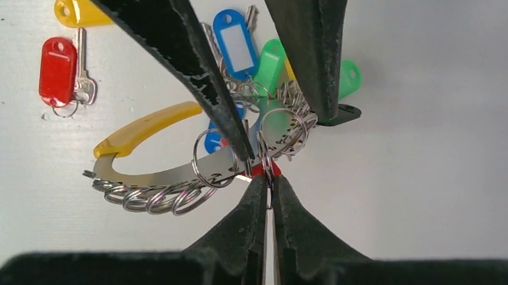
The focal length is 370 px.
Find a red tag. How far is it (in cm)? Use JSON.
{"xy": [59, 55], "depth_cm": 24.7}
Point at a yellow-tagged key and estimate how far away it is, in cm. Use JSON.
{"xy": [78, 13], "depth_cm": 23.8}
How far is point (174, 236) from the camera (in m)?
0.306
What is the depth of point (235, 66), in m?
0.255
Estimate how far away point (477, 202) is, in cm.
32.2
